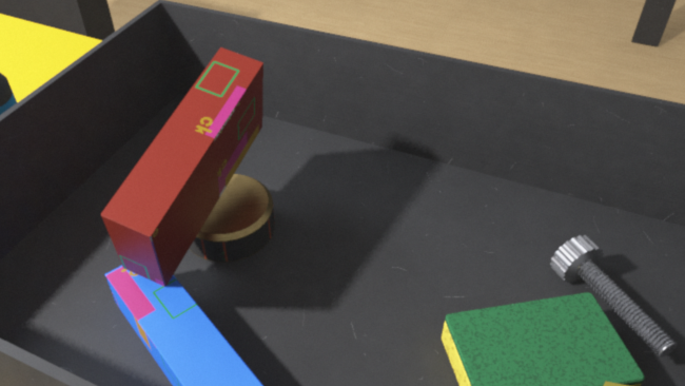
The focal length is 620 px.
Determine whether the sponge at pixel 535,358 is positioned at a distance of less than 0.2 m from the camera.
No
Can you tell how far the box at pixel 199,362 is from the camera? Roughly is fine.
I'd estimate 0.43 m.
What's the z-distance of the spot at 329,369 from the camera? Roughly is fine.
Close to 0.47 m.
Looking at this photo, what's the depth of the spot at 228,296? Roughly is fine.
About 0.52 m.
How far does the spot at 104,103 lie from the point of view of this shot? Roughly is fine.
0.61 m, roughly.
